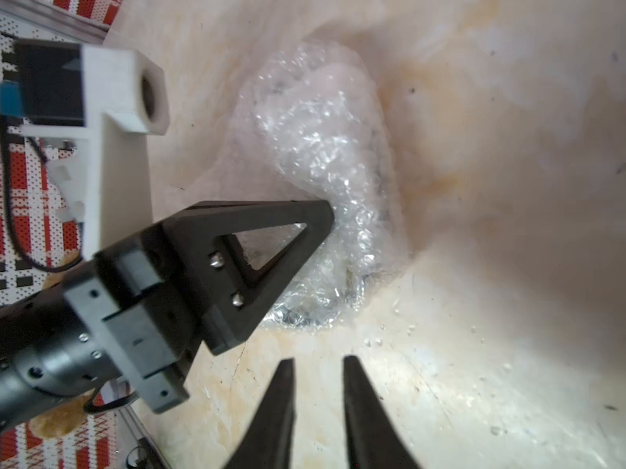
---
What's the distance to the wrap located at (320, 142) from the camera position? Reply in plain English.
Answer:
That's 13.1 centimetres.
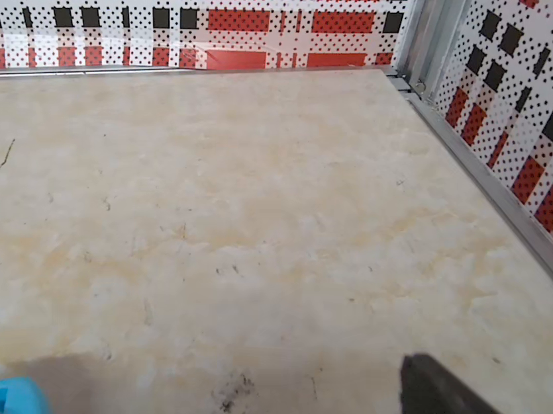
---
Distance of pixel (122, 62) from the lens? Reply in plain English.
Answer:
It's roughly 47.8 centimetres from the lens.
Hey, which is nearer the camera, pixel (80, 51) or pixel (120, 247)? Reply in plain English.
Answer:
Pixel (120, 247) is in front.
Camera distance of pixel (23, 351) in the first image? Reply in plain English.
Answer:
Maybe 12.3 centimetres.
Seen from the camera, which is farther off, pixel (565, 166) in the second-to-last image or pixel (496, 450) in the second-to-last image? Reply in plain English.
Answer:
Pixel (496, 450) in the second-to-last image, I'd say.
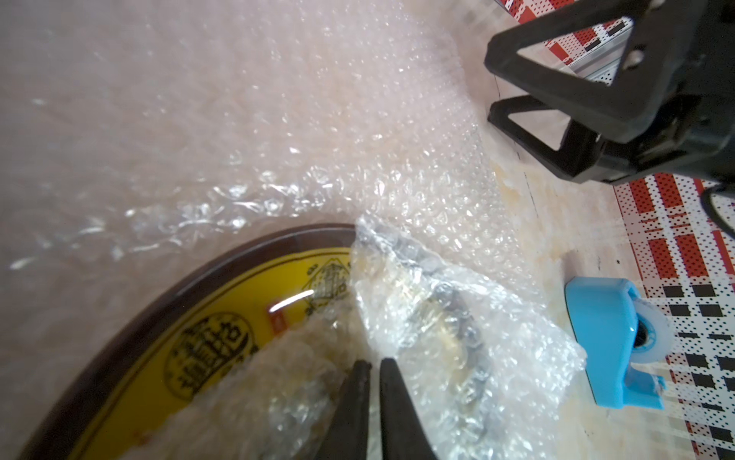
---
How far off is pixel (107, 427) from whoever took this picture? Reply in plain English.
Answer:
6.0 centimetres.
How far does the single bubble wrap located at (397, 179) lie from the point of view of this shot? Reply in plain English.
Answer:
About 13.4 centimetres.
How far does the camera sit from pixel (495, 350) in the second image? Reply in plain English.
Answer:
Maybe 28.5 centimetres.
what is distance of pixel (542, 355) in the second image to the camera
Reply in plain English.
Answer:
Roughly 28.9 centimetres from the viewpoint.
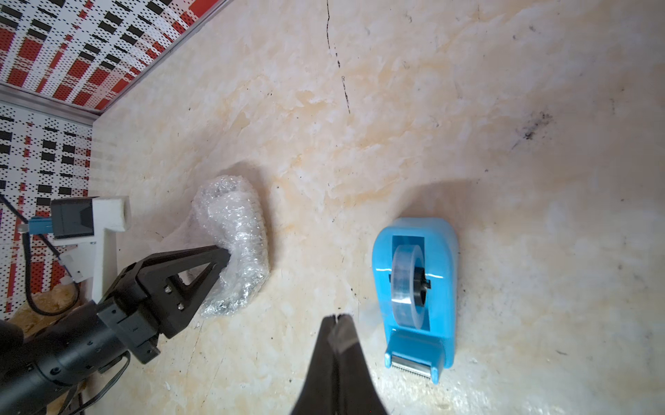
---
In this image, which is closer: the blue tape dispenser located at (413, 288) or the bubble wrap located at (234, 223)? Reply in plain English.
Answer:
That would be the blue tape dispenser.
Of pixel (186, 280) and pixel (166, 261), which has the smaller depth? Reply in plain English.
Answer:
Pixel (166, 261) is closer.
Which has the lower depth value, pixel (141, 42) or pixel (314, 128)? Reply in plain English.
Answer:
The nearer one is pixel (314, 128).
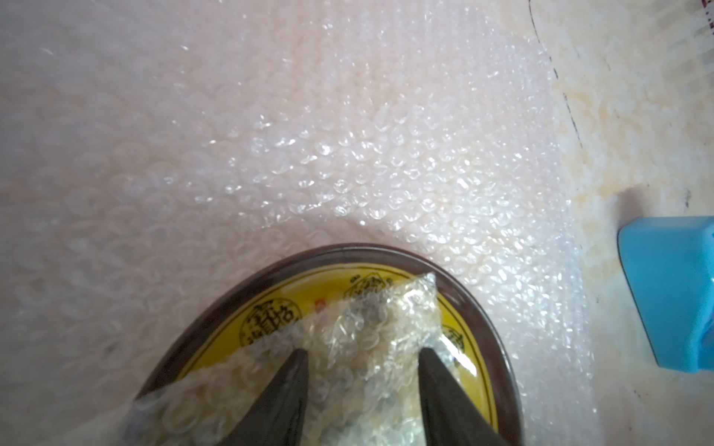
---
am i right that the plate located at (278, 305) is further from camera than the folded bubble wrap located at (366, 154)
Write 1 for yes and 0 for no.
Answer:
0
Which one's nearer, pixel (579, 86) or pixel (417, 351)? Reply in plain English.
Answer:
Pretty sure it's pixel (417, 351).
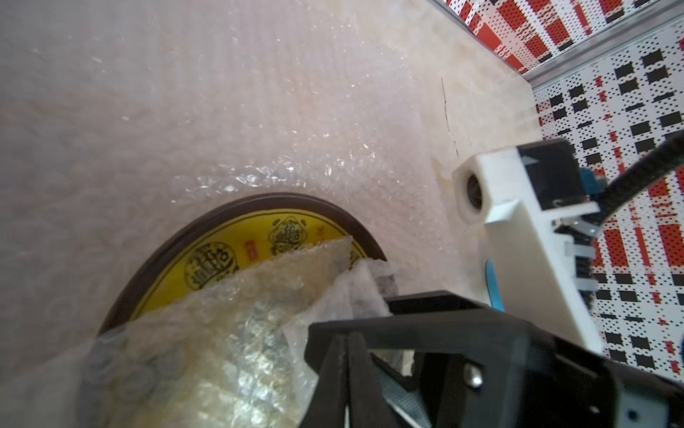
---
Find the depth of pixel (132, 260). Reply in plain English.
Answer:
10.2 centimetres.
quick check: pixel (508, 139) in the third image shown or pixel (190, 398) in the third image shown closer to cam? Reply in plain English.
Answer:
Pixel (190, 398) in the third image shown is closer to the camera.
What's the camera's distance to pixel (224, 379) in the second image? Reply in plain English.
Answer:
Depth: 23.9 centimetres.
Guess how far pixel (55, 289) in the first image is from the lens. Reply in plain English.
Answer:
Roughly 13.5 centimetres.
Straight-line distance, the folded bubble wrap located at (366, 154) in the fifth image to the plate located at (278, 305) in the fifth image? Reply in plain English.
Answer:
~7.4 centimetres
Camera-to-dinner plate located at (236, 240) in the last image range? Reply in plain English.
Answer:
12.1 centimetres.
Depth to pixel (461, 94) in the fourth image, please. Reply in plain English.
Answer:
Around 19.7 centimetres.
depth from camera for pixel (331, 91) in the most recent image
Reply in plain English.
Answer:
Pixel (331, 91) in the most recent image sits about 18.3 centimetres away.
